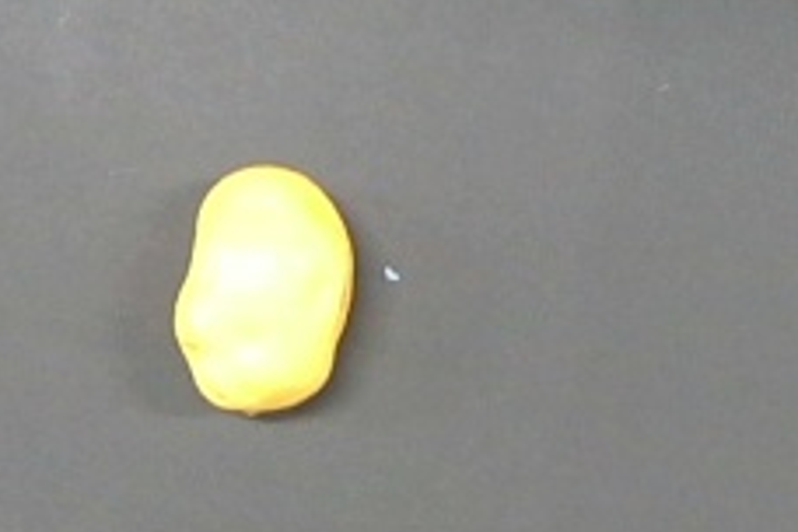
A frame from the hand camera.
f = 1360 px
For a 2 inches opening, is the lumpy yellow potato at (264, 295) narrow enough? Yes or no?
no
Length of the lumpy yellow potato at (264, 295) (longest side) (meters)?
0.092 meters
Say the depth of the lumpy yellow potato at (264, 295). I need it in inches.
19.7 inches
